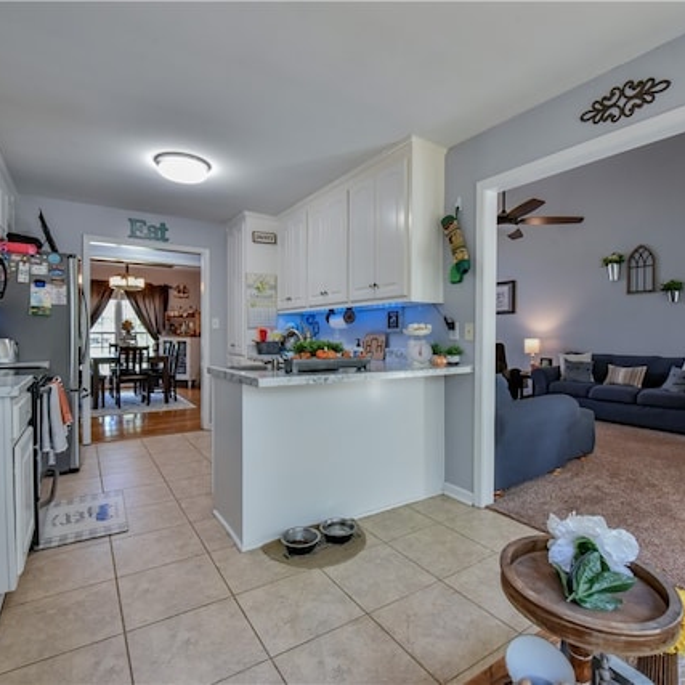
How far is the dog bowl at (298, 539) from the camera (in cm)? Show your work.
Endpoints: (279, 539), (322, 539)
Real span ≈ 22.7 cm
Span in pixels = 322 − 279 = 43 px
Focal length ≈ 420 px
Distance = focal length × real span ÷ span in pixels = 420 × 22.7 ÷ 43 = 221.7 cm
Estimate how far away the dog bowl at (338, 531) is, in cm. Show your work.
Endpoints: (319, 528), (357, 528)
Real span ≈ 21.1 cm
Span in pixels = 357 − 319 = 38 px
Distance = focal length × real span ÷ span in pixels = 420 × 21.1 ÷ 38 = 233.2 cm
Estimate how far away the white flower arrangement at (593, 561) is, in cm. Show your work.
Endpoints: (593, 515), (593, 610)
Real span ≈ 20.7 cm
Span in pixels = 610 − 515 = 95 px
Distance = focal length × real span ÷ span in pixels = 420 × 20.7 ÷ 95 = 91.5 cm
